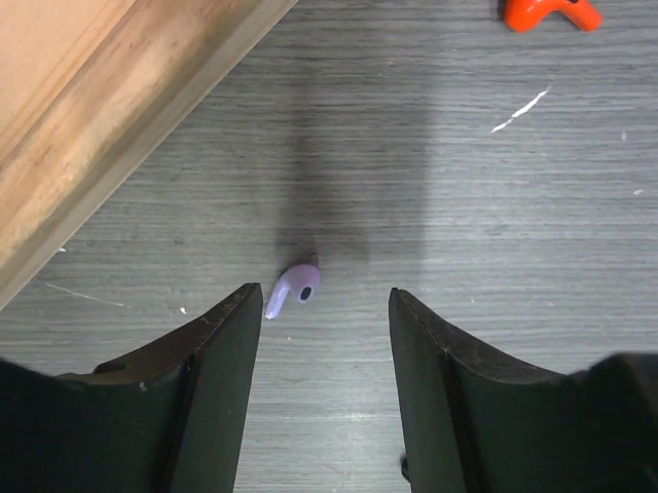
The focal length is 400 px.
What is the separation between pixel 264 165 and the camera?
15.4 cm

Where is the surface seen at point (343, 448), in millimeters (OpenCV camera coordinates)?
(8, 107, 214)

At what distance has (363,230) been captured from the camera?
165mm

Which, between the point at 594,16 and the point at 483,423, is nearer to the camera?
the point at 483,423

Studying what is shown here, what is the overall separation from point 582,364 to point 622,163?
0.097 meters

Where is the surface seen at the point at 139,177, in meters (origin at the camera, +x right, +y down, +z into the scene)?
(-0.074, -0.028, 0.155)

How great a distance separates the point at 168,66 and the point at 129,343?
139mm

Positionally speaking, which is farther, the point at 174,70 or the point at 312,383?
the point at 312,383

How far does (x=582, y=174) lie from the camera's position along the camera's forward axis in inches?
6.12

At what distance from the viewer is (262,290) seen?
6.91 inches

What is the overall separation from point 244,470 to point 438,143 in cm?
19.7

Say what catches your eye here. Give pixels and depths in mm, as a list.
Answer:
- lilac earbud [293,290]: 164 mm
- table [494,205]: 160 mm

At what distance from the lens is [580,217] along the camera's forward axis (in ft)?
0.532

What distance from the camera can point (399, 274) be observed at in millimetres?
173

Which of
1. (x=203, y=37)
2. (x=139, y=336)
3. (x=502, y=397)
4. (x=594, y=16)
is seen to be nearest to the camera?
(x=502, y=397)

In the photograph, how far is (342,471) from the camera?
221 mm

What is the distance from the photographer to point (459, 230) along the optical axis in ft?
0.540

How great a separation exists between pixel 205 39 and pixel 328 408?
172mm
